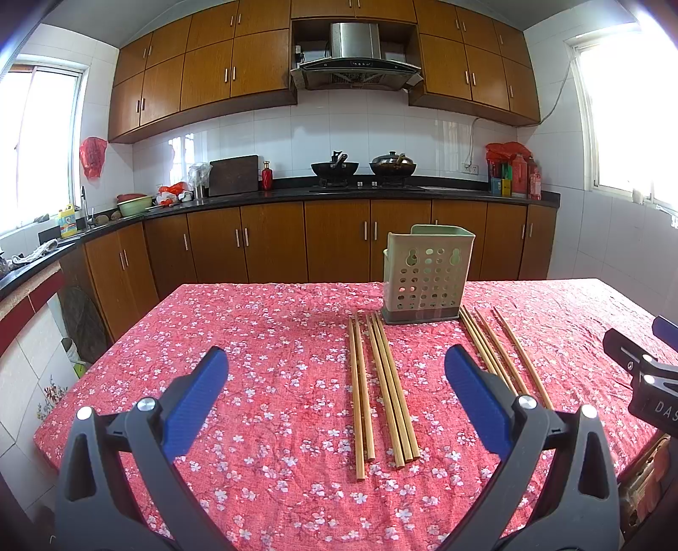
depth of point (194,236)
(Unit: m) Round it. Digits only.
1.5
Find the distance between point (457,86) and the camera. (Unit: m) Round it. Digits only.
1.4
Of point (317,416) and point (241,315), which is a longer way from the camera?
point (241,315)
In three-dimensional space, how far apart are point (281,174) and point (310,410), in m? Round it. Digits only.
2.0
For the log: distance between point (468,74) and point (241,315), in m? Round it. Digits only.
2.1
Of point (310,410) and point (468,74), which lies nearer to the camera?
point (310,410)
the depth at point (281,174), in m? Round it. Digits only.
1.9
